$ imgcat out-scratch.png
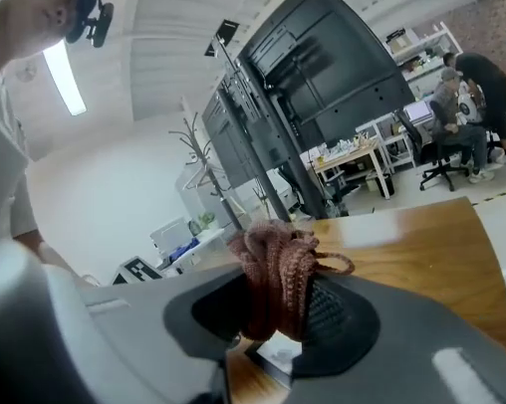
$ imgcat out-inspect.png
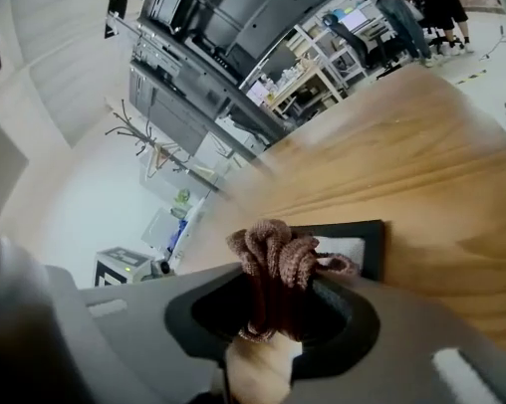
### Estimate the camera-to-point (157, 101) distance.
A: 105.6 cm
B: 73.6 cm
B

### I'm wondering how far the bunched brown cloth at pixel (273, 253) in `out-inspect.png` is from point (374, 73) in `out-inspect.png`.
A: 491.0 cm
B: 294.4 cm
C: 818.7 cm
B

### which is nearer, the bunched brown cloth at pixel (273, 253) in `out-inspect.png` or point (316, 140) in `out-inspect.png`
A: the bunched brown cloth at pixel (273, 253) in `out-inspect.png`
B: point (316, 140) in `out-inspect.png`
A

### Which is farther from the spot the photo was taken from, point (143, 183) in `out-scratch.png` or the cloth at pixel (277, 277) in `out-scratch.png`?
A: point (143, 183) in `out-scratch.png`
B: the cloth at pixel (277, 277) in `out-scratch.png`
A

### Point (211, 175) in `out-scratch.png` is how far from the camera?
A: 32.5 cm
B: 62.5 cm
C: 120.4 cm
C

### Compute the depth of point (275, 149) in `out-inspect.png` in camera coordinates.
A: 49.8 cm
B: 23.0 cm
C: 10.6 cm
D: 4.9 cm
A

